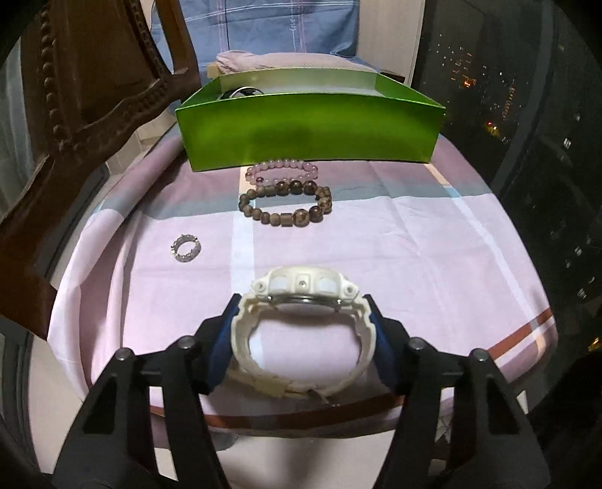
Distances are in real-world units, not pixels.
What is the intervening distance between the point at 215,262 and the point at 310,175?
0.384 feet

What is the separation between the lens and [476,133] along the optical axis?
25.39 inches

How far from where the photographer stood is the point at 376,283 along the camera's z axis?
0.447 feet

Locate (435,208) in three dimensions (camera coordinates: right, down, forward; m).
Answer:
(0.124, -0.028, 0.185)

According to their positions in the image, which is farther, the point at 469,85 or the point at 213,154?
the point at 469,85

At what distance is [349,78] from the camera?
1.054 ft

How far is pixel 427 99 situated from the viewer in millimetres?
205

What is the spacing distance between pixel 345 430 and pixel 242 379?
57 millimetres

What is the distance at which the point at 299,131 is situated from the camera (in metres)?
0.20

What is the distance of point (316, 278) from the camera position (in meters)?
0.09

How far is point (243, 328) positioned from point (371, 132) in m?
0.21

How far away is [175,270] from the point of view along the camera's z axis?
13.8 cm

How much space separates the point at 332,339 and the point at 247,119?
0.19 metres

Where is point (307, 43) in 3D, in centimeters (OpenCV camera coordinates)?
(2.9, -86.3, 74.8)

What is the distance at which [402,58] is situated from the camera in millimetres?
832

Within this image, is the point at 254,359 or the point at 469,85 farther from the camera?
the point at 469,85

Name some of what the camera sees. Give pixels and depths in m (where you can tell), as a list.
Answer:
- small sparkly ring [175,246]
- brown bead bracelet [286,218]
- pink bead bracelet [286,163]
- white watch [301,297]: 0.095 m
- pink checked cloth [414,244]: 0.157 m
- green box [308,128]: 0.199 m

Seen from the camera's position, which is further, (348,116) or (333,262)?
(348,116)
